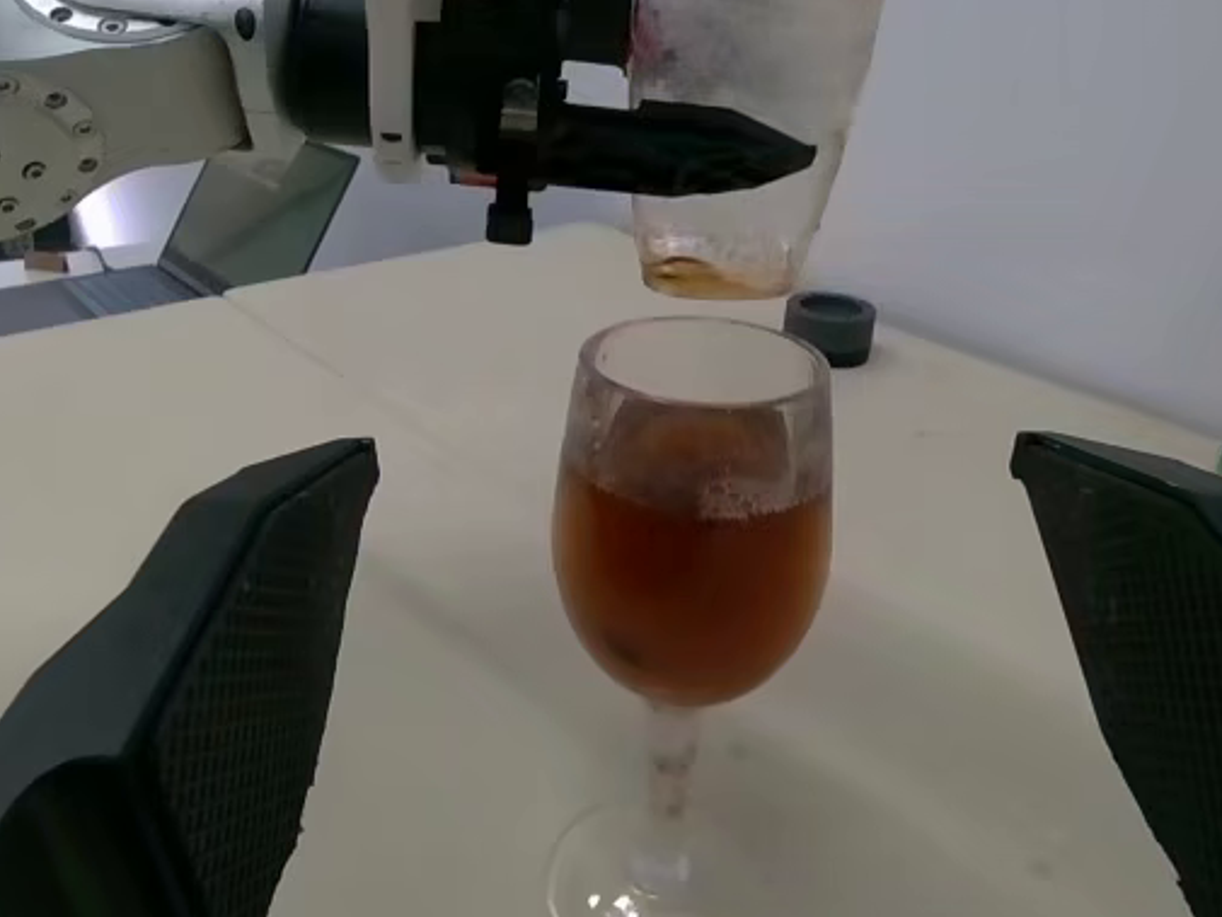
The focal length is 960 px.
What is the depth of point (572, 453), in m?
0.23
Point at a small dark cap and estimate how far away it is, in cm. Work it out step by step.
Position in the image: (826, 323)
Opposite edges: (782, 322), (871, 334)
Size in the image = sqrt((871 - 782)**2 + (334 - 322)**2) = 90 px
Actual size ~ 5.9 cm
Depth = focal length * actual size / size in the image = 960 * 5.9 / 90 = 62.9 cm
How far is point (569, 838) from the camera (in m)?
0.29
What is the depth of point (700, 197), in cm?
25.6
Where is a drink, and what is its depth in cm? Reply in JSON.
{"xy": [693, 569], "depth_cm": 20.9}
